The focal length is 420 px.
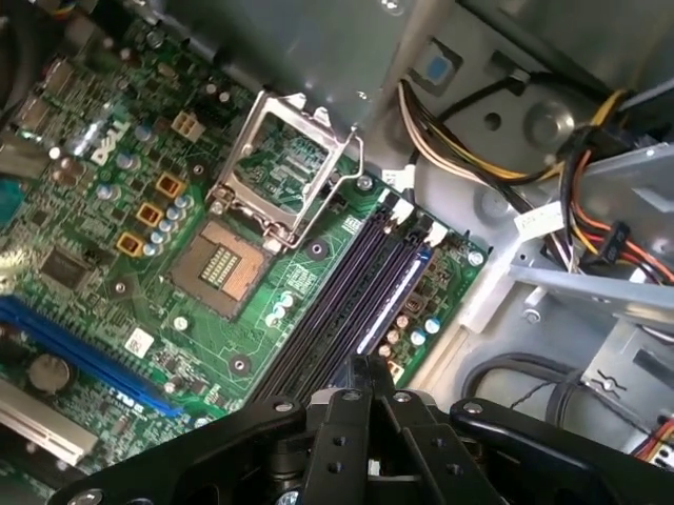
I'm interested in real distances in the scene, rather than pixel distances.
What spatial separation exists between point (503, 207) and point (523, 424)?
0.519 feet

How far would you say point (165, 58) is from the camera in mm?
215

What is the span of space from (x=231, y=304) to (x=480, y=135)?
0.166 metres

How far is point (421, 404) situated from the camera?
0.380ft

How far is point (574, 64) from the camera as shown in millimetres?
219

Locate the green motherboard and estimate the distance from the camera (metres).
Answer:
[117, 210], 0.217 metres

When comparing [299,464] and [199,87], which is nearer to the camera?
[299,464]

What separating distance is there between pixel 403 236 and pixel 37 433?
8.31 inches

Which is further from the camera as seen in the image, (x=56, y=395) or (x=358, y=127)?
(x=56, y=395)

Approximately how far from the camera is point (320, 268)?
0.223m

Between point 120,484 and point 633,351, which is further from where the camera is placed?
point 633,351

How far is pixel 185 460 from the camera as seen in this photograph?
8.6 cm

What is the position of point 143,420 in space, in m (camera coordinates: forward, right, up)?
(0.223, -0.105, -0.088)

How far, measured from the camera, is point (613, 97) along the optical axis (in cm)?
19.6

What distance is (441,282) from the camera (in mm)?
226

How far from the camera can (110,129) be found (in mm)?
216

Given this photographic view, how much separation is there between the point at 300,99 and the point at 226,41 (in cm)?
4.7

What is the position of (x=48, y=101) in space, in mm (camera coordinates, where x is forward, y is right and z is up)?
(212, -149, 80)
